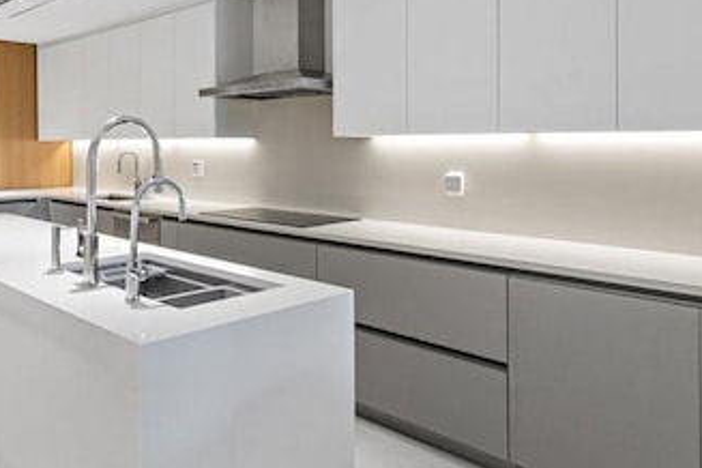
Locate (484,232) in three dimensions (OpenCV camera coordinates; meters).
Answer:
(0.62, -0.02, 3.36)

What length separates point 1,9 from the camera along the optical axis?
13.5ft

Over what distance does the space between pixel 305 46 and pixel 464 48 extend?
1086 millimetres

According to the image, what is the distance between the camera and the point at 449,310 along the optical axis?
282 centimetres

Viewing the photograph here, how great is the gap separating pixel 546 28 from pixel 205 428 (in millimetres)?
2104

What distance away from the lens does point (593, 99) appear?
2672 millimetres

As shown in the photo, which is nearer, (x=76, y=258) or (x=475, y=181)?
(x=76, y=258)

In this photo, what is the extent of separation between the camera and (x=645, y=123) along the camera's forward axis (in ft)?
8.39

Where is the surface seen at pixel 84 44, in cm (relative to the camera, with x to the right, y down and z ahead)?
(-230, -164, 509)

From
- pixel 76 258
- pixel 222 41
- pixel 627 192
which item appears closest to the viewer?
pixel 76 258

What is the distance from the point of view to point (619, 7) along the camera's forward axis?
256 centimetres

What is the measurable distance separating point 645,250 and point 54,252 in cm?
234

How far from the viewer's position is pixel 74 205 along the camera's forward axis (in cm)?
509

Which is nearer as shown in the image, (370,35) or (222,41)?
(370,35)

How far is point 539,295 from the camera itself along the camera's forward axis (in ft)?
8.49

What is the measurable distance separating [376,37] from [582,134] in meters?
1.04

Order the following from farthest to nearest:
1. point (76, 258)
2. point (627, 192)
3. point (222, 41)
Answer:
point (222, 41)
point (627, 192)
point (76, 258)

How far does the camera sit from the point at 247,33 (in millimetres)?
4211

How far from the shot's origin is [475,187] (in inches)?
133

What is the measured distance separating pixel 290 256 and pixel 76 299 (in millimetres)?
1727

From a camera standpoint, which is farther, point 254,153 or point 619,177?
point 254,153

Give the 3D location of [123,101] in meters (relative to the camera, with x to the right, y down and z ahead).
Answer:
(-1.80, -1.04, 4.77)

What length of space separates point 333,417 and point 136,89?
3.55 meters
